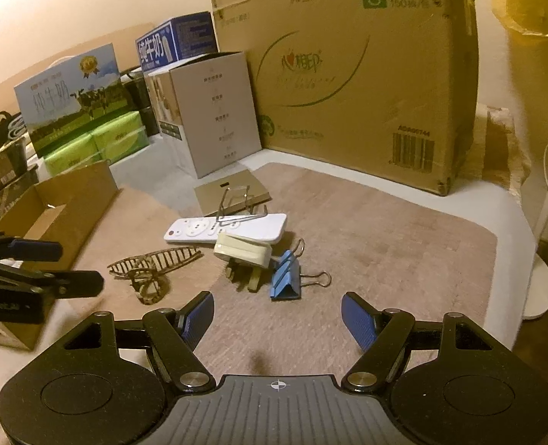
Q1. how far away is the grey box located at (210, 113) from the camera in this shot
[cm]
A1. 41.3 cm

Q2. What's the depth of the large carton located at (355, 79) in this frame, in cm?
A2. 31.1 cm

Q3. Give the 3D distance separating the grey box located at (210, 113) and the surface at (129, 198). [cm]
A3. 19.4 cm

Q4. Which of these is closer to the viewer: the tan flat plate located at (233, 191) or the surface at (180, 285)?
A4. The surface at (180, 285)

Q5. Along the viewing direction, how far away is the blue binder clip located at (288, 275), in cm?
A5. 23.2 cm

